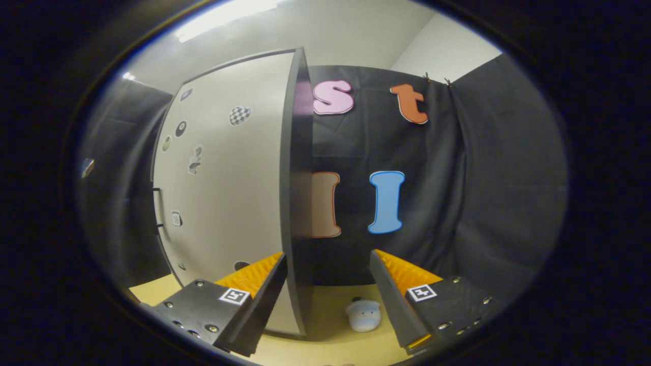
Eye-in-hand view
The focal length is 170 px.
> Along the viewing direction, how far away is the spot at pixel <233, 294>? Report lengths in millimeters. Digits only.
64
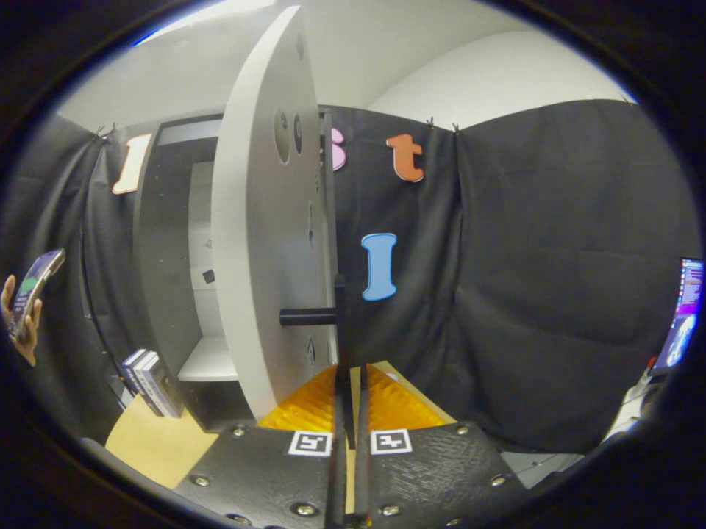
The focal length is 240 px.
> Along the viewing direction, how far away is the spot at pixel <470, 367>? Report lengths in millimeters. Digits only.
1166
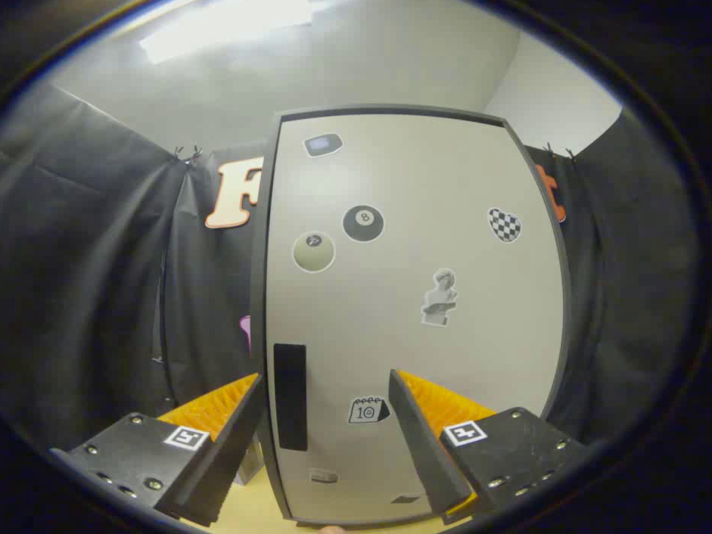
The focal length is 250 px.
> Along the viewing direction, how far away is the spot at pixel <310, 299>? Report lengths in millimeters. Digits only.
235
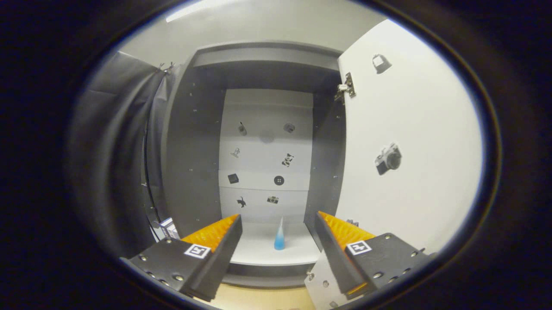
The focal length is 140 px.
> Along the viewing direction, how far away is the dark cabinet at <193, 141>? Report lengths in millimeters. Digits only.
299
